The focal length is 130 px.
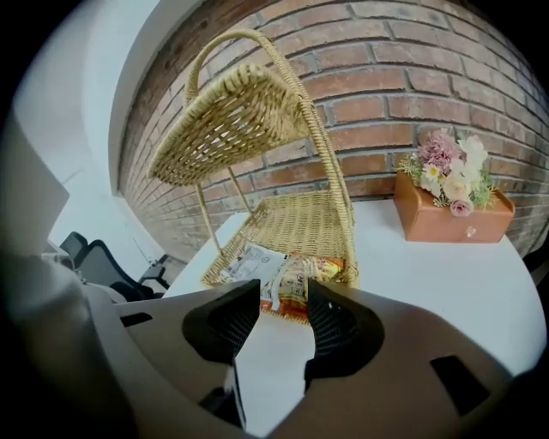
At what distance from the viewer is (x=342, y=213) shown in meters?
0.106

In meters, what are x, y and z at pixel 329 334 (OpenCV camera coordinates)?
(0.032, 0.076, 0.065)

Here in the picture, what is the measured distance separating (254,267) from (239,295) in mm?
139

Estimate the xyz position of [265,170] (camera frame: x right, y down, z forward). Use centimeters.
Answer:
(-4.2, -13.5, 34.5)

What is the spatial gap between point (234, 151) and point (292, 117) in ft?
0.156

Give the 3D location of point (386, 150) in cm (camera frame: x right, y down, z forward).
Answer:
(23.0, -14.9, 21.5)

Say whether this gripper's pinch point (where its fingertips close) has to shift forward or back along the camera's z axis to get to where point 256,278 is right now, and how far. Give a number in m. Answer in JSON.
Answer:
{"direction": "forward", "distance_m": 0.080}

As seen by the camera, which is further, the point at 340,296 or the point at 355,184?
the point at 355,184

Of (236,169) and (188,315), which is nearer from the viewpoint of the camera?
(188,315)

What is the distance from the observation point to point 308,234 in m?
0.247

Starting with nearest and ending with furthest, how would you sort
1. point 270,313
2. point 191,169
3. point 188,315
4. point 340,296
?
point 188,315 < point 340,296 < point 191,169 < point 270,313

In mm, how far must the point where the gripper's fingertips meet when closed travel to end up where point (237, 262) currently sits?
125

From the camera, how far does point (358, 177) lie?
0.275m

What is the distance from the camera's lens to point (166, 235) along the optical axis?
112.2cm

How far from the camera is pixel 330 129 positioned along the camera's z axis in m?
0.235

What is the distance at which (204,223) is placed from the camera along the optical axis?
24.95 inches

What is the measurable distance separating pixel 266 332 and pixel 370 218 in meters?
0.286

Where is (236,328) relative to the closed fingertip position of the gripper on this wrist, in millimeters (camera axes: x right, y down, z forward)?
(-21, 18, -41)

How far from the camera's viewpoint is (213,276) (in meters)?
0.193

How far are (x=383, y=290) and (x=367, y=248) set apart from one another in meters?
0.079

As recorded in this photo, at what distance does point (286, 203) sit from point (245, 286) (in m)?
0.256

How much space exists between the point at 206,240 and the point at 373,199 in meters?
0.881

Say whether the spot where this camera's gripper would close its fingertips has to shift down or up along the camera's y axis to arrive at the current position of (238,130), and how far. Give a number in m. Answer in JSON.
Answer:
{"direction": "up", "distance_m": 0.102}

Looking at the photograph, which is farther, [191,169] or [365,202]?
[365,202]

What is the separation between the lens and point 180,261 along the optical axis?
5.408 ft

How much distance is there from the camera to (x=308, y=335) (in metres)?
0.127

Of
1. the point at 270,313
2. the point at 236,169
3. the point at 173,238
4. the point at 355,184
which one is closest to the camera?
the point at 270,313
